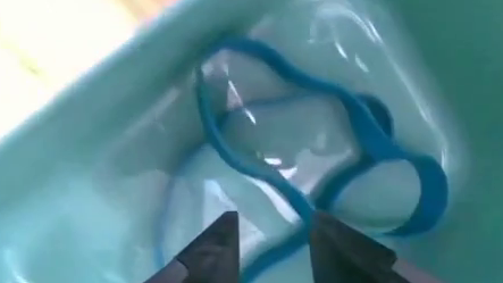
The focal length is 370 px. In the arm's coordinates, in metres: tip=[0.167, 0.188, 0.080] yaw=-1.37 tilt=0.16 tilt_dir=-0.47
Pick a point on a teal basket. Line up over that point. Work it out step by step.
Teal basket: pixel (28, 234)
Spot straight below the gripper: (248, 160)
Offset right in the picture ≈ -0.111 m
Offset up in the picture ≈ -0.035 m
Picture right, in the arm's axes = (cos(yaw), sin(yaw)) = (cos(-1.37), sin(-1.37)) = (0.199, -0.980)
Picture up, in the arm's axes = (-sin(yaw), cos(yaw)) = (0.980, 0.199)
Move = offset right × picture right + offset up × picture up = -0.111 × (0.199, -0.980) + (-0.035) × (0.980, 0.199) = (-0.056, 0.102) m
Target = tip + move = (0.167, 0.188) + (-0.056, 0.102) = (0.111, 0.290) m
Distance to move = √((-0.056)² + 0.102²) = 0.116 m
Already lined up (within 0.02 m)? 0.116 ≥ 0.02, so no
